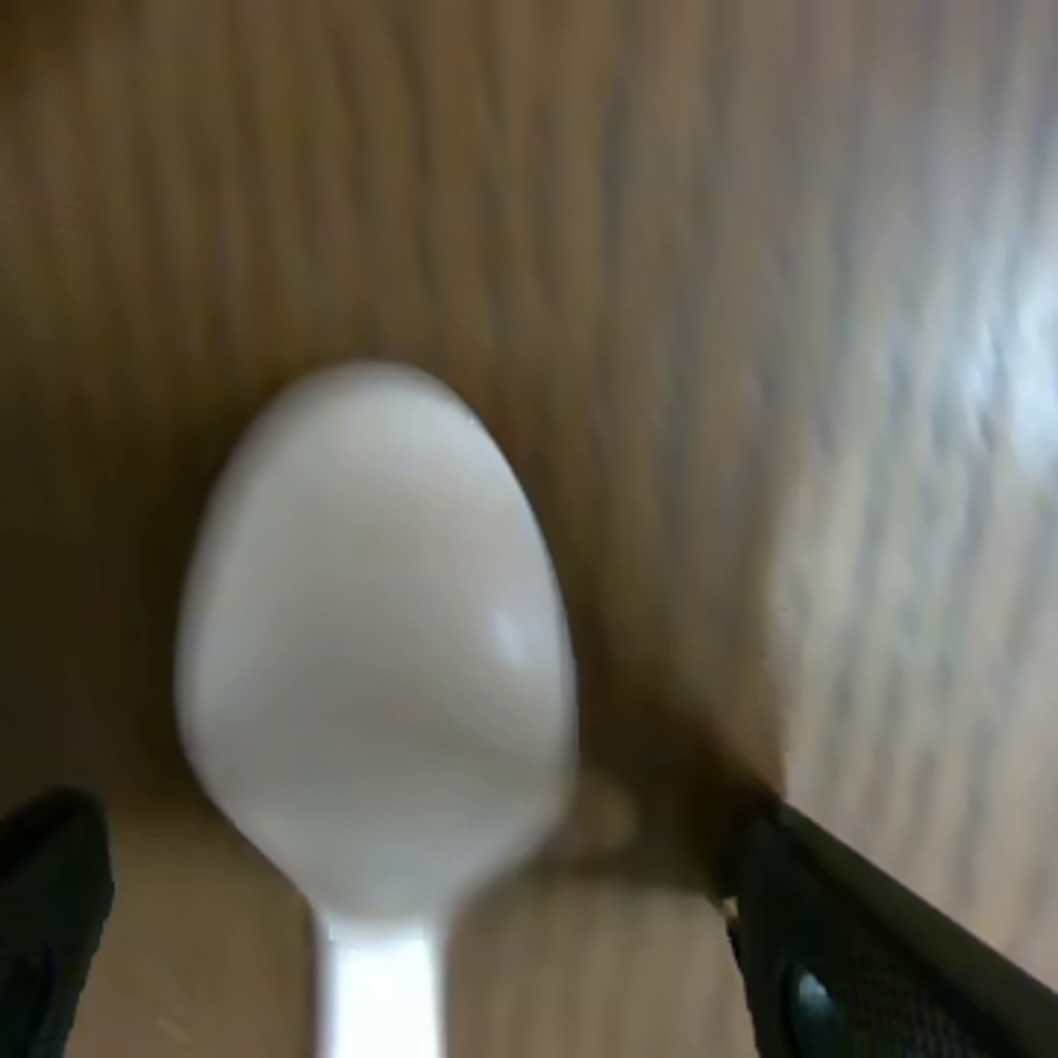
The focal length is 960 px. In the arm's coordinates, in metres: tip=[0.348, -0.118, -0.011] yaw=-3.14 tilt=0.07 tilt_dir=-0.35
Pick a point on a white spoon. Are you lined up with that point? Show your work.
White spoon: pixel (377, 648)
Where the gripper would land: (412, 875)
Offset right in the picture ≈ -0.002 m
Offset up in the picture ≈ 0.027 m
Picture right, in the arm's axes = (cos(yaw), sin(yaw)) = (cos(-3.14), sin(-3.14)) = (-1.000, -0.002)
Picture up, in the arm's axes = (-sin(yaw), cos(yaw)) = (0.002, -1.000)
Move = offset right · picture right + offset up · picture up = -0.002 · (-1.000, -0.002) + 0.027 · (0.002, -1.000) = (0.002, -0.027) m
Goal = tip + move = (0.348, -0.118) + (0.002, -0.027) = (0.350, -0.145) m
Length of the move = √(0.002² + (-0.027)²) = 0.027 m
Lined up (within 0.02 m)? 0.027 ≥ 0.02, so no
